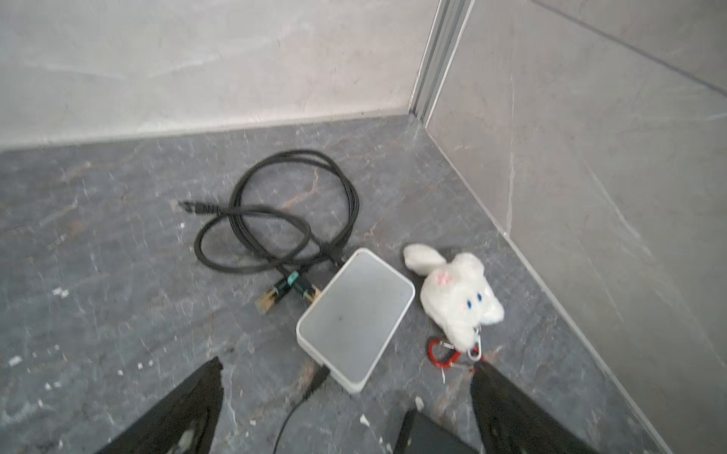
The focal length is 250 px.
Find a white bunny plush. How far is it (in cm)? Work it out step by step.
Pixel: (460, 303)
Opposite edges: (423, 305), (484, 277)
Apparent size = sqrt((484 - 423)^2 + (305 - 277)^2) = 67 px
Physical size ≈ 6.6 cm
Depth = focal length * physical size / apparent size = 250 * 6.6 / 67 = 24.6 cm
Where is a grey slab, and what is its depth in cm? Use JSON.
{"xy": [94, 237], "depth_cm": 26.8}
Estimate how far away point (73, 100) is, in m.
0.335
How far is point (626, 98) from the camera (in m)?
0.248
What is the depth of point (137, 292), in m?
0.241
